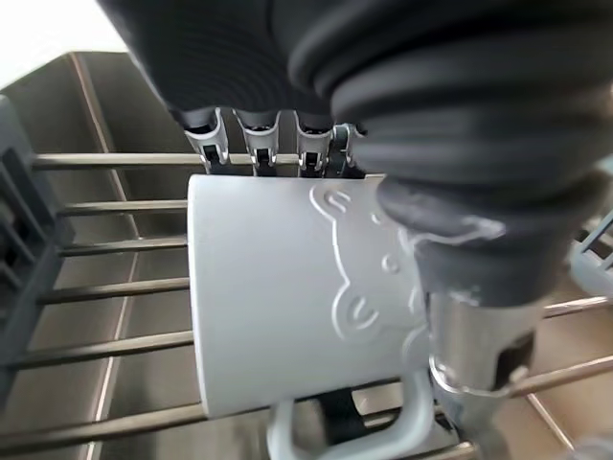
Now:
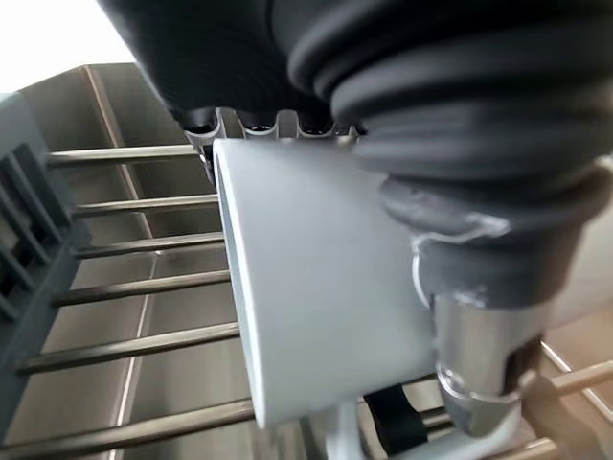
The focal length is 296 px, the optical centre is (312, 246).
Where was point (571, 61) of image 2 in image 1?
on the gripper
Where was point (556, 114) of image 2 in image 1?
on the gripper
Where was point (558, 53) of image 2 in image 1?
on the gripper
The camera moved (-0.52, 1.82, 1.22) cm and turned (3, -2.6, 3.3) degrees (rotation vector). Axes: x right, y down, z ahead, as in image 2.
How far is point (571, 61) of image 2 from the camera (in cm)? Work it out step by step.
Match in image 1: it moves with the camera, so can't triangulate
Depth by eye ≈ 4.1 cm
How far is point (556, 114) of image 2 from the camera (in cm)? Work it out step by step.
Match in image 1: it moves with the camera, so can't triangulate
Depth by eye ≈ 4.4 cm
